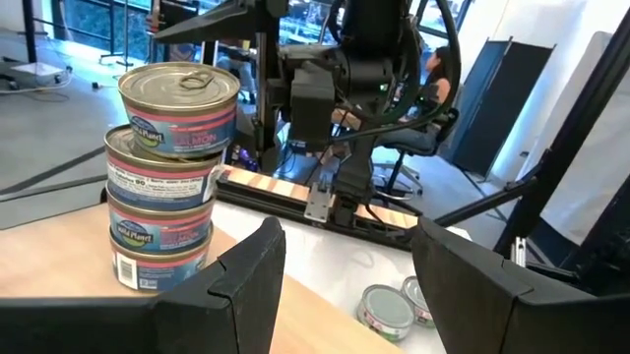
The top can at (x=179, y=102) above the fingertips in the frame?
Yes.
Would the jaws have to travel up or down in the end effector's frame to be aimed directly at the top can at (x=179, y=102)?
Up.
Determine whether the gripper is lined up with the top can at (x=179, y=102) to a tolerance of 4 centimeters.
No.
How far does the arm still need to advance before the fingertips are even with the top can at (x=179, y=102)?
~12.0 centimeters.
